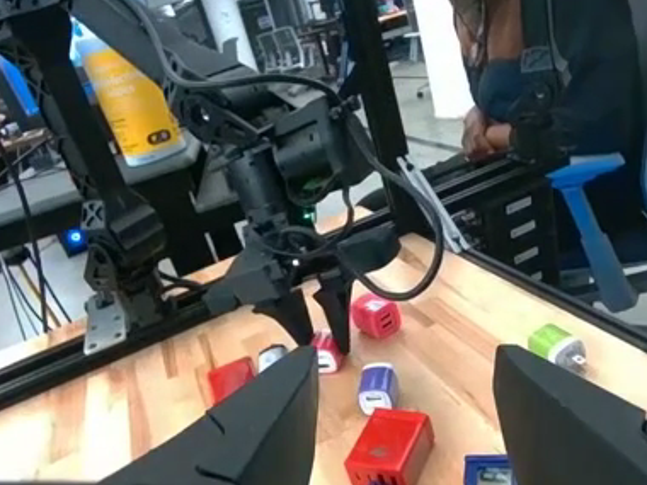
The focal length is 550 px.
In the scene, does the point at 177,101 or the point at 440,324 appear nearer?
the point at 177,101

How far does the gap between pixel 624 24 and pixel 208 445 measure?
3.838 feet

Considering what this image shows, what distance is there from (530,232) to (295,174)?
1.632 ft

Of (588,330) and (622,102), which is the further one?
(622,102)

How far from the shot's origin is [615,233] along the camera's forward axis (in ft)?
3.87

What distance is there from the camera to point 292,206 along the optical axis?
492mm

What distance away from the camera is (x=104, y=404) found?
0.59 m

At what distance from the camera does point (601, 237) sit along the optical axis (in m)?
1.10

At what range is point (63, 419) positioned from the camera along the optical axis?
0.59 m

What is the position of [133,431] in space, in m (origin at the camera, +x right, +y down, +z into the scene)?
(-0.181, 0.181, 0.530)

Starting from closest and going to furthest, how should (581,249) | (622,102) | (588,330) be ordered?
(588,330)
(622,102)
(581,249)

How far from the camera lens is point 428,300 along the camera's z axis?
593 mm

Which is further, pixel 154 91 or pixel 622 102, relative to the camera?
pixel 622 102

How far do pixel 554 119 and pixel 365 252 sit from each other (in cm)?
48.8

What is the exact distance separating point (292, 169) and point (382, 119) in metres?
0.29

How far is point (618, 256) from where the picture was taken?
1.18m

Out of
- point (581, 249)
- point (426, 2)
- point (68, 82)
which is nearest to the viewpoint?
point (68, 82)

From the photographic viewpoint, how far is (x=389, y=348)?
0.53 metres

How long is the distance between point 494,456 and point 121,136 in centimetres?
81.7

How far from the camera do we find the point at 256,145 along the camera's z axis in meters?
0.47

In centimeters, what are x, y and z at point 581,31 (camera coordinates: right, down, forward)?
(46.6, -38.0, 97.9)

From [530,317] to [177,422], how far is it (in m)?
0.35

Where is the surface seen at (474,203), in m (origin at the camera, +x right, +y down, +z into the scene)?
(0.219, -0.056, 0.791)
